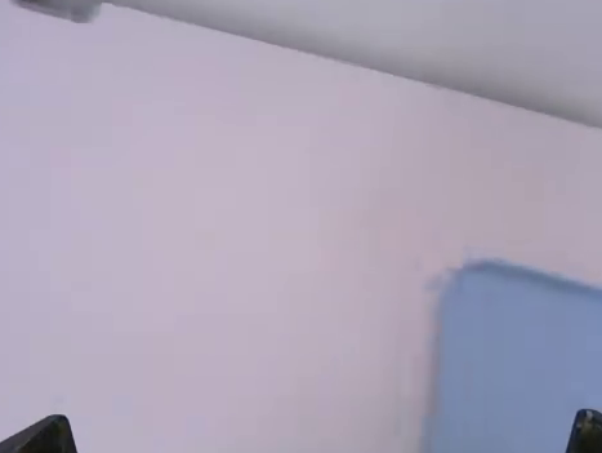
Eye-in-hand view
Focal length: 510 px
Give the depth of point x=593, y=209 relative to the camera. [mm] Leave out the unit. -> 389
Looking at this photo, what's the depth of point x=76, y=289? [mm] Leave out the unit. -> 306
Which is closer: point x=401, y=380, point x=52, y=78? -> point x=401, y=380
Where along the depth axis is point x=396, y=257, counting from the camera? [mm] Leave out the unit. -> 344
